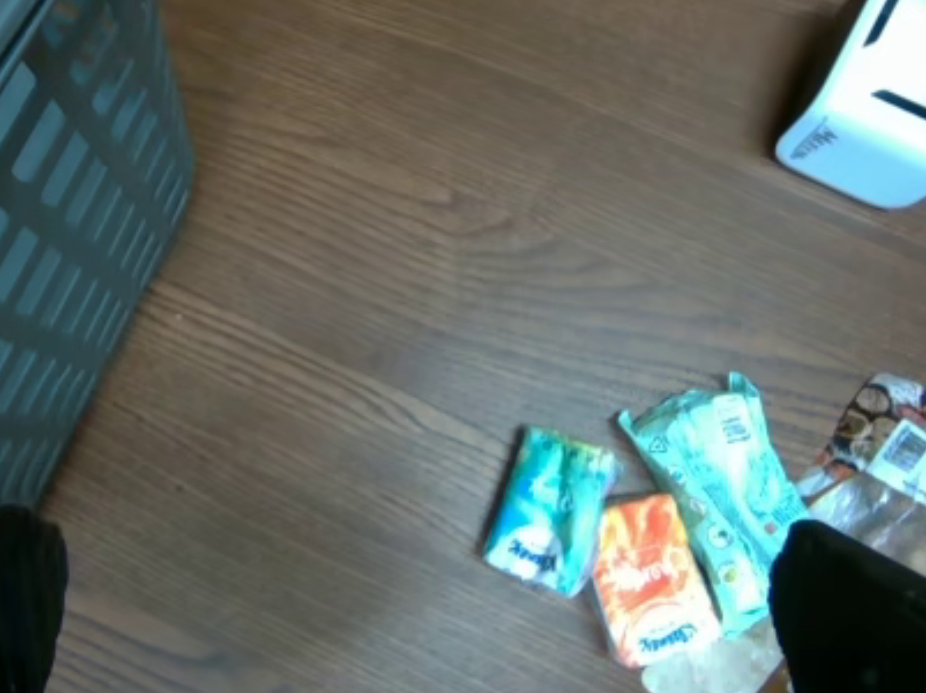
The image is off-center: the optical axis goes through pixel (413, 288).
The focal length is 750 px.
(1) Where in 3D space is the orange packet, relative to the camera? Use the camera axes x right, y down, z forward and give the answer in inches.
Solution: [4.9, 6.5, 14.6]
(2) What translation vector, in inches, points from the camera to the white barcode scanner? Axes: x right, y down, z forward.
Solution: [10.3, -3.3, 16.2]
